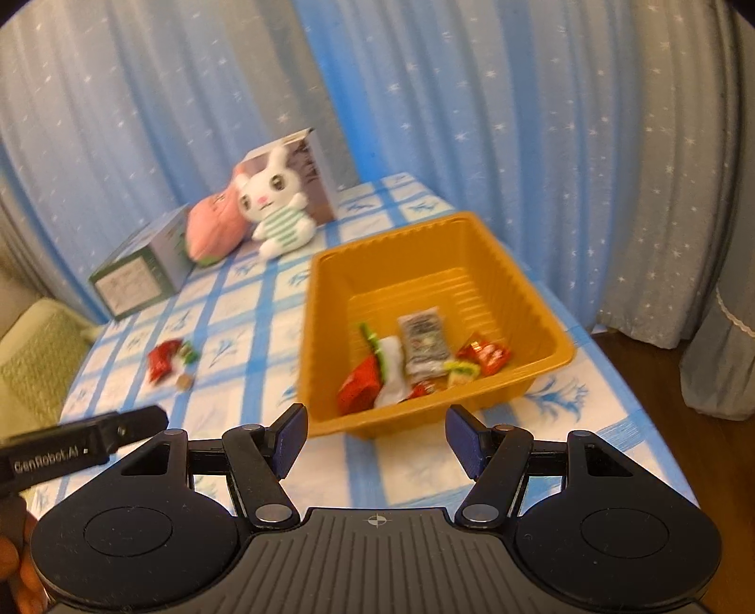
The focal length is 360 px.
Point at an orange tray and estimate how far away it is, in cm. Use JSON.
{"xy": [449, 265], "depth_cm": 45.5}
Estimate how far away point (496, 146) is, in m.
0.727
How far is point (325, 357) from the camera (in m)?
0.335
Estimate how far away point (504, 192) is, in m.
0.803
